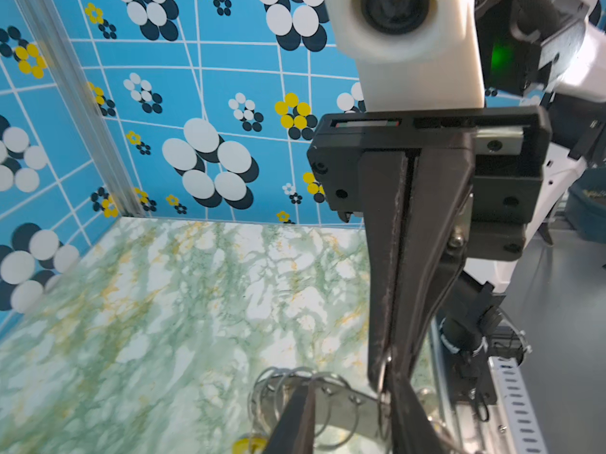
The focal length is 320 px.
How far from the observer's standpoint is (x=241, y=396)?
0.50 m

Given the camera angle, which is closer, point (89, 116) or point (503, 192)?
point (503, 192)

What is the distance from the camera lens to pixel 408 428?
72 mm

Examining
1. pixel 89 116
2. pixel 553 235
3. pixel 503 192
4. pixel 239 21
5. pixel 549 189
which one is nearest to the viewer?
pixel 503 192

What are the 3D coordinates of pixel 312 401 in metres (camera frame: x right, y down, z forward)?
(0.003, 0.042, 0.086)

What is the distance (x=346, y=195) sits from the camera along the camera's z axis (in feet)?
0.53

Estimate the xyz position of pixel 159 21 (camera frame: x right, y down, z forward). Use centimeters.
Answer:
(-25.8, -35.6, 61.9)

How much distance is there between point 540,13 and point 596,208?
2.158ft

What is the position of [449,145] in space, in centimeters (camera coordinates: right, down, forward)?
(5.6, -2.9, 11.4)

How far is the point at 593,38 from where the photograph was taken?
0.775 ft

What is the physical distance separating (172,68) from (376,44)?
0.68 m

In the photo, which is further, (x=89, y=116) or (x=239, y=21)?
(x=89, y=116)

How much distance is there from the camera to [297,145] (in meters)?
0.72

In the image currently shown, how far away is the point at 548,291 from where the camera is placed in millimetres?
566

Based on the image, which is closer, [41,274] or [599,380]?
[599,380]

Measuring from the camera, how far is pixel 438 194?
10.9cm

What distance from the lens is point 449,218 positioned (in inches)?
4.16

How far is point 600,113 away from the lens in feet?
0.97

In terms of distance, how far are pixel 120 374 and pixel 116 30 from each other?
0.57 metres

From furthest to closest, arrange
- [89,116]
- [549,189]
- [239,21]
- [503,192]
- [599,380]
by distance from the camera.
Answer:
[89,116], [239,21], [599,380], [549,189], [503,192]

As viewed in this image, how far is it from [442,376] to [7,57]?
863mm

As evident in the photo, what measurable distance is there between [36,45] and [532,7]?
0.80 m

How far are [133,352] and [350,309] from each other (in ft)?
1.18
